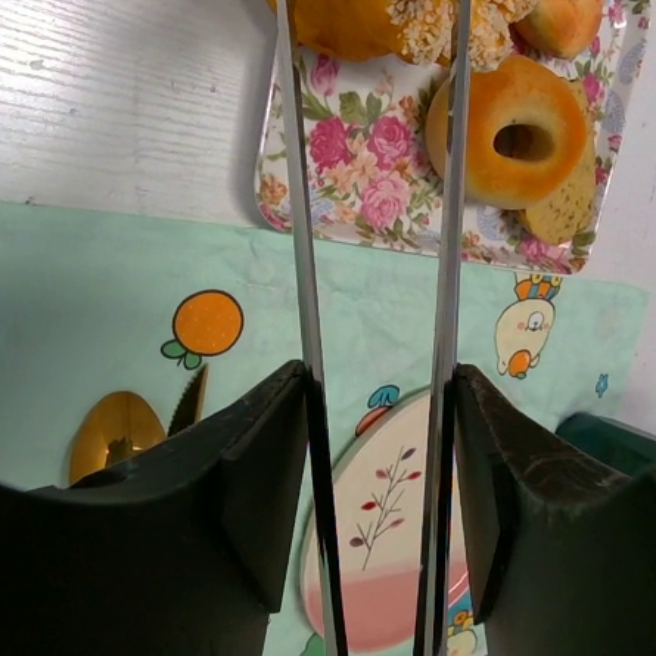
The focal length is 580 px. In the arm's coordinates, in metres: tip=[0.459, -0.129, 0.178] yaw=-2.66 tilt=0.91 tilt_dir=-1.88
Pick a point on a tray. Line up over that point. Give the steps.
Tray: pixel (375, 186)
Spot straight below the gripper: (157, 273)
Offset right in the image ≈ 0.124 m
Offset up in the image ≈ 0.031 m
Image right, in the arm's axes = (cos(yaw), sin(yaw)) = (cos(-2.66), sin(-2.66)) = (-0.886, -0.463)
Image up, in the arm's axes = (-sin(yaw), cos(yaw)) = (0.463, -0.886)
Move = offset right × image right + offset up × image up = 0.124 × (-0.886, -0.463) + 0.031 × (0.463, -0.886) = (-0.096, -0.085) m
Goal = tip + move = (0.459, -0.129) + (-0.096, -0.085) = (0.363, -0.214) m
Distance to move = √((-0.096)² + (-0.085)²) = 0.128 m
Lined up before moving (within 0.02 m)? 0.128 ≥ 0.02, so no
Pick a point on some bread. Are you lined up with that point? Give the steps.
Bread: pixel (525, 143)
Spot straight below the gripper: (157, 273)
Offset right in the image ≈ 0.200 m
Offset up in the image ≈ 0.055 m
Image right, in the arm's axes = (cos(yaw), sin(yaw)) = (cos(-2.66), sin(-2.66)) = (-0.886, -0.463)
Image up, in the arm's axes = (-sin(yaw), cos(yaw)) = (0.463, -0.886)
Move = offset right × image right + offset up × image up = 0.200 × (-0.886, -0.463) + 0.055 × (0.463, -0.886) = (-0.152, -0.141) m
Goal = tip + move = (0.459, -0.129) + (-0.152, -0.141) = (0.307, -0.270) m
Distance to move = √((-0.152)² + (-0.141)²) = 0.207 m
Lined up (within 0.02 m)? 0.207 ≥ 0.02, so no
